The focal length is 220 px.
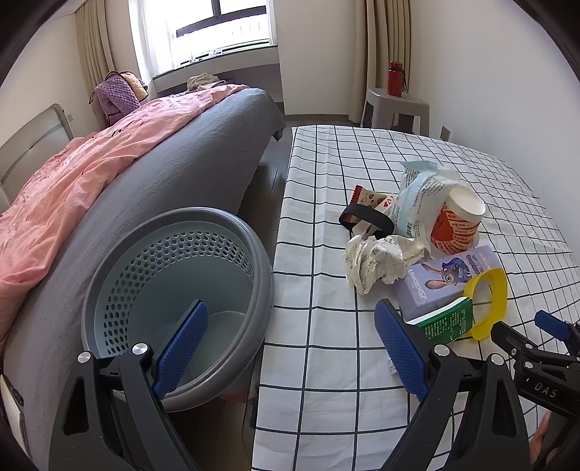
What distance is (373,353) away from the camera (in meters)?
0.173

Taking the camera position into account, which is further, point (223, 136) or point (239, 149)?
point (239, 149)

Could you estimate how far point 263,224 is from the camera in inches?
38.13

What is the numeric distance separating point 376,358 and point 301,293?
0.320ft

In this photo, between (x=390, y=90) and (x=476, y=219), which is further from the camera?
(x=390, y=90)

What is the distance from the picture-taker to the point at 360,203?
0.852ft

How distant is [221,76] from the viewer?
1.728m

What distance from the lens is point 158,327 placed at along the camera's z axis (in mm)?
334

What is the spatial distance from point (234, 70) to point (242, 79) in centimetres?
13.6

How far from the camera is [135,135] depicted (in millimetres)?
440

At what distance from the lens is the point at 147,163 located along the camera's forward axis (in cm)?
39.9

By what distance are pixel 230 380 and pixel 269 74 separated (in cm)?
242.1

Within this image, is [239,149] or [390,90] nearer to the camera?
[239,149]

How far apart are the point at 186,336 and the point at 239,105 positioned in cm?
86.2

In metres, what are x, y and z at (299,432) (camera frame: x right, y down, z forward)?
(0.006, 0.143, 0.129)

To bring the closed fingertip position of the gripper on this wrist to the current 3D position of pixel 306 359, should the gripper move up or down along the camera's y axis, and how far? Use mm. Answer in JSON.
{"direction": "down", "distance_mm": 61}

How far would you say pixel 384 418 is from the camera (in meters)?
0.132

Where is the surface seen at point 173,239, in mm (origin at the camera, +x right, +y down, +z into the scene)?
(-184, -12, 316)

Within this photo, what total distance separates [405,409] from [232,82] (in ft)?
8.441

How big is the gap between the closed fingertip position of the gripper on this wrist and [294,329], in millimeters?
74

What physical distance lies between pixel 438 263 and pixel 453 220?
0.163ft

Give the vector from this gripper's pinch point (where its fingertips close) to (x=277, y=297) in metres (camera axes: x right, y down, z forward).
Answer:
(-0.013, 0.014, 0.086)

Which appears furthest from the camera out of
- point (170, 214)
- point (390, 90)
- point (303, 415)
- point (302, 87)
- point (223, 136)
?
point (302, 87)

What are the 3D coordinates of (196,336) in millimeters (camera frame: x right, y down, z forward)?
(-45, 43, 94)

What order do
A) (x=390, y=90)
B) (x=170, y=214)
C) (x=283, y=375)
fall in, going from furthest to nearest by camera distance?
1. (x=390, y=90)
2. (x=170, y=214)
3. (x=283, y=375)

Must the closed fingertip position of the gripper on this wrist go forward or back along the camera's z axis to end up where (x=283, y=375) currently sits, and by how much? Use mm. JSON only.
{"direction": "forward", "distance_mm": 33}

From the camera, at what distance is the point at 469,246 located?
0.206m
